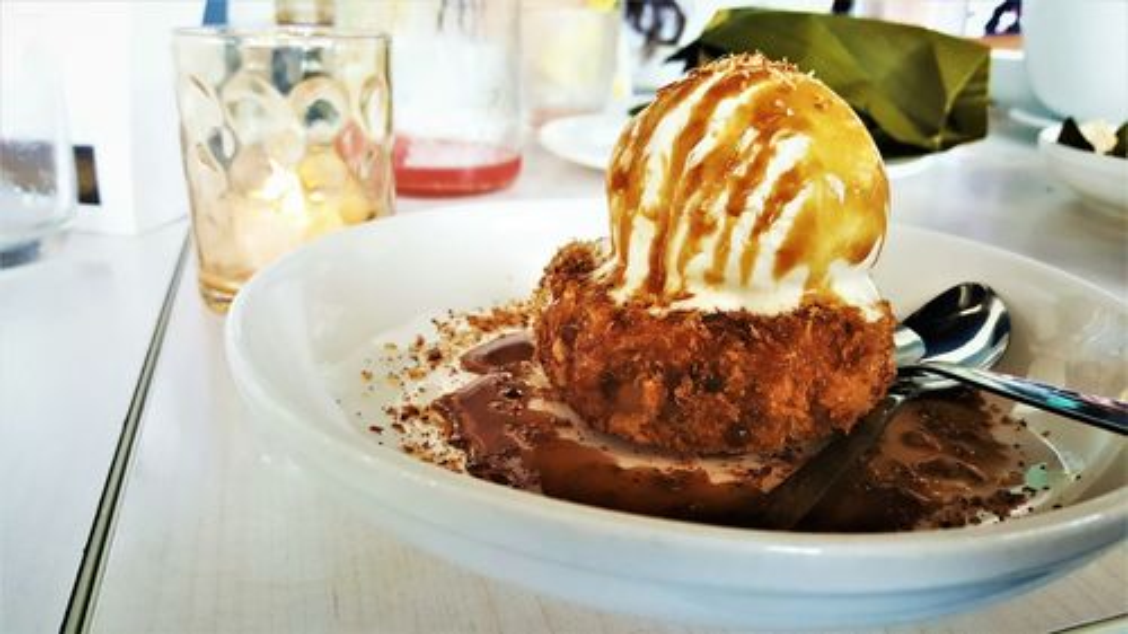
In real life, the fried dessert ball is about three inches long.
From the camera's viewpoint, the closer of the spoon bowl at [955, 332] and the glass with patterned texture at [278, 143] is the spoon bowl.
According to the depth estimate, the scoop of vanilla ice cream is thirteen inches from the camera.
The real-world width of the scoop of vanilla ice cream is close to two inches.
